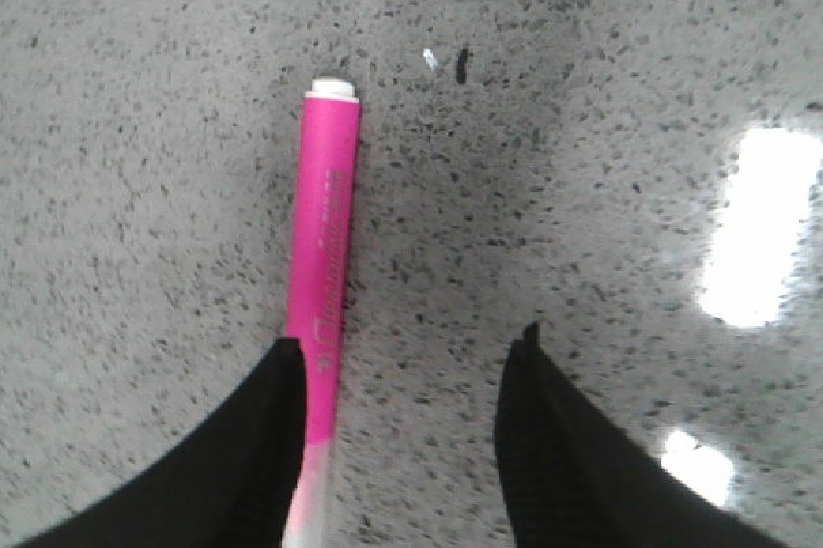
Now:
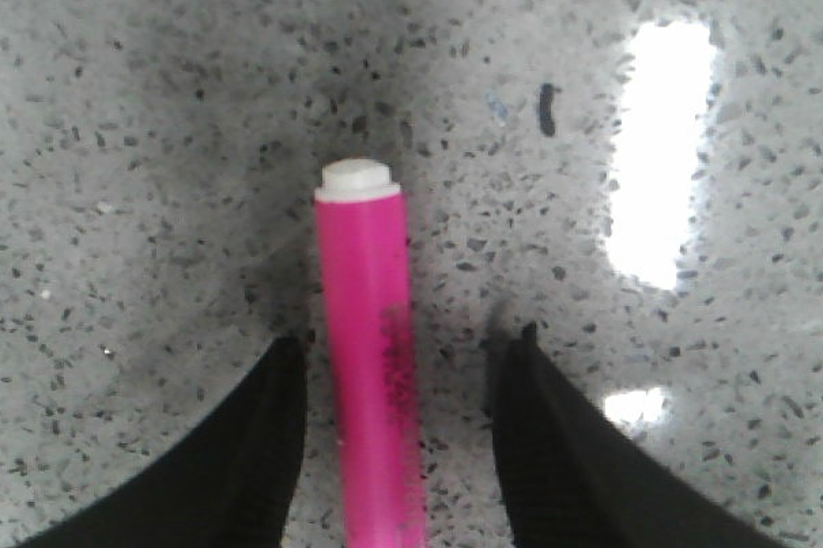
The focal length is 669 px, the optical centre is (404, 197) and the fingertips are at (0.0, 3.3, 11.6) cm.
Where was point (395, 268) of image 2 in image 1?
[343, 146]
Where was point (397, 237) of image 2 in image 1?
[351, 130]
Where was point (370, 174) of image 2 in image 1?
[341, 86]
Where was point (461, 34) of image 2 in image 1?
[416, 11]
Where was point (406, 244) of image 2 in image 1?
[358, 140]
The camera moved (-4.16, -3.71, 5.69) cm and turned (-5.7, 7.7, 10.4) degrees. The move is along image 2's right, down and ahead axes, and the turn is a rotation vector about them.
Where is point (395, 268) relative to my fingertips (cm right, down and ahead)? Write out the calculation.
Match in image 1: (343, 146)
Lens distortion: small
With the camera's turn undone = (343, 146) rotated by (5.7, -7.7, -10.4) degrees = (235, 97)
Shift in y = 97 - 268 = -171 px
Pixels from centre = 97 - 197 = -100 px
Depth = (focal length · move down - pixels from centre · move ahead) / shift = (669 · (-3.71) - (-100) · 5.69) / (-171) = (-2481.99 - (-569)) / (-171) = -1912.99 / (-171) = 11.2 cm
Right of the camera = (x - centre x) · depth / focal length = (395 - 404) · 11.2 / 669 = -0.2 cm
Down from the camera = (y - centre y) · depth / focal length = (268 - 197) · 11.2 / 669 = 1.2 cm
Offset = (right, down, depth) - fingertips = (-0.2, 1.2, 11.2) - (0.0, 3.3, 11.6) = (-0.2, -2.1, -0.4) cm
Would closing now pinch that exact spot? no
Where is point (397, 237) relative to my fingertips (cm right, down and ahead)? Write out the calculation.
Match in image 1: (351, 130)
Lens distortion: small
With the camera's turn undone = (351, 130) rotated by (5.7, -7.7, -10.4) degrees = (240, 79)
Shift in y = 79 - 237 = -158 px
Pixels from centre = 79 - 197 = -118 px
Depth = (focal length · move down - pixels from centre · move ahead) / shift = (669 · (-3.71) - (-118) · 5.69) / (-158) = (-2481.99 - (-671.42)) / (-158) = -1810.57 / (-158) = 11.5 cm
Right of the camera = (x - centre x) · depth / focal length = (397 - 404) · 11.5 / 669 = -0.1 cm
Down from the camera = (y - centre y) · depth / focal length = (237 - 197) · 11.5 / 669 = 0.7 cm
Offset = (right, down, depth) - fingertips = (-0.1, 0.7, 11.5) - (0.0, 3.3, 11.6) = (-0.1, -2.6, -0.1) cm
Would closing now pinch that exact spot? no
